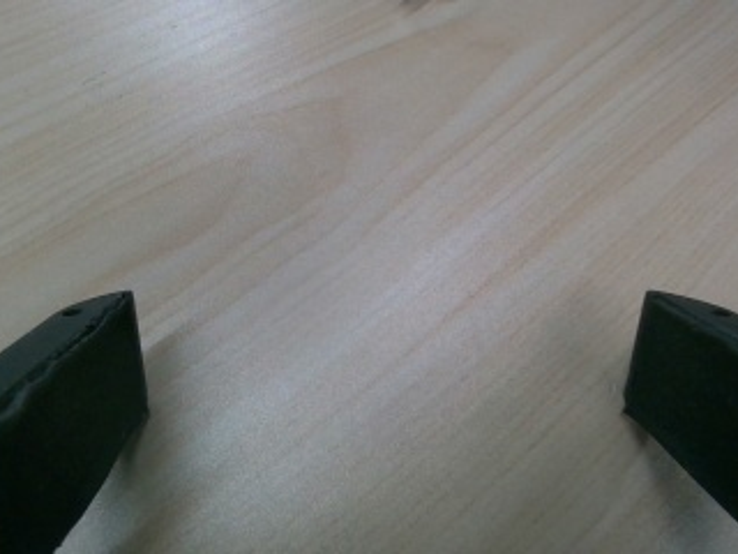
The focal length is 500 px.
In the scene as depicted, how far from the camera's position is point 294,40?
14.2 cm

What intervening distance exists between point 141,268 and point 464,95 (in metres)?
0.09

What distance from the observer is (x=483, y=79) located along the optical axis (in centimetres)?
13.9

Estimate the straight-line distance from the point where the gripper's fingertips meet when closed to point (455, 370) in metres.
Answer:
0.02

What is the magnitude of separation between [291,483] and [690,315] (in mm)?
69

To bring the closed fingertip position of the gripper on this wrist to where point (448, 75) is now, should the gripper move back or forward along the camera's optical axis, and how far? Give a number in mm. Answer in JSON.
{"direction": "forward", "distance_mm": 26}

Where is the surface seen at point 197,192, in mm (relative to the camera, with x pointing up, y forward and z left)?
(20, 116, 41)

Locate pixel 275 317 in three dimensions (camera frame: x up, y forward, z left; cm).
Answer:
(-0.8, 10.3, 2.0)

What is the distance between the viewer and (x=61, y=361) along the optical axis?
62mm

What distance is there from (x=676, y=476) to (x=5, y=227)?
0.487 feet

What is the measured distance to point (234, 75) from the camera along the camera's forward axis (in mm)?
134

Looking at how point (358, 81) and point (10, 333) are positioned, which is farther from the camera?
point (358, 81)

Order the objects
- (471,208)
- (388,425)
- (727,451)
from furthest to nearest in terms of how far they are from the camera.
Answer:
(471,208) → (388,425) → (727,451)

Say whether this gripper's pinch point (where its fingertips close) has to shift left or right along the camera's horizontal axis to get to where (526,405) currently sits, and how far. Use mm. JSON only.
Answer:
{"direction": "right", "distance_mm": 28}

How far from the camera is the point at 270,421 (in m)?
0.09

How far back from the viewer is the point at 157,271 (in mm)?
106

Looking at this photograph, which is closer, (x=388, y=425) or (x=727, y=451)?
(x=727, y=451)

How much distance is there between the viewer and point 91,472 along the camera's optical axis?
68mm

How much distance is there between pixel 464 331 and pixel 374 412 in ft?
0.08

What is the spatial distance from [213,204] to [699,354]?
9.7 centimetres

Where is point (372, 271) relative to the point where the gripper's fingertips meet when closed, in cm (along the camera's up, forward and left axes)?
(0.8, -0.3, 0.2)

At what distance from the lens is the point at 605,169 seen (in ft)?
0.42

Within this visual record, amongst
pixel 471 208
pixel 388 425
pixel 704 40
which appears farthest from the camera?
pixel 704 40

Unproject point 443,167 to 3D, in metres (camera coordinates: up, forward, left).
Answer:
(0.027, 0.124, -0.018)

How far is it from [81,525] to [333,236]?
7.4 cm

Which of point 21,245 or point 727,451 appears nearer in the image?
point 727,451

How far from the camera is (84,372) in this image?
0.07 m
